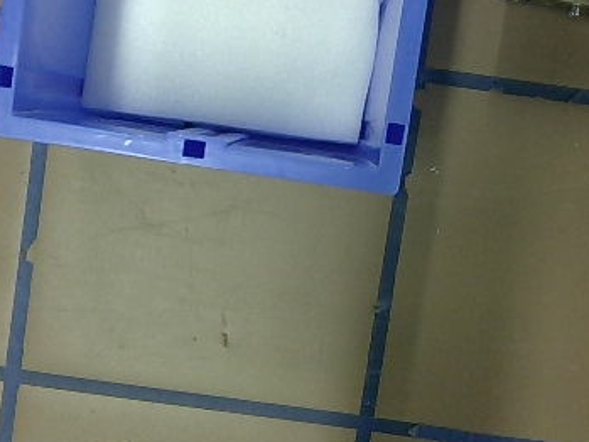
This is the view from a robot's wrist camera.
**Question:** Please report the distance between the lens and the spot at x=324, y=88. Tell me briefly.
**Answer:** Roughly 18.7 inches from the viewpoint.

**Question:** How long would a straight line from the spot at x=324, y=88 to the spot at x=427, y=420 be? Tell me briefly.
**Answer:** I get 9.3 inches.

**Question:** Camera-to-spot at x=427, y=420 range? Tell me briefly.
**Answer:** About 21.0 inches from the camera.

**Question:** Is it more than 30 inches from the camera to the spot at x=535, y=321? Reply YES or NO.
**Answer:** NO

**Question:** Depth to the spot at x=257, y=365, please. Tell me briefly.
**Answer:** Close to 20.9 inches.

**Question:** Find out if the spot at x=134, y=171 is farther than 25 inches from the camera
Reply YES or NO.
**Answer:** NO

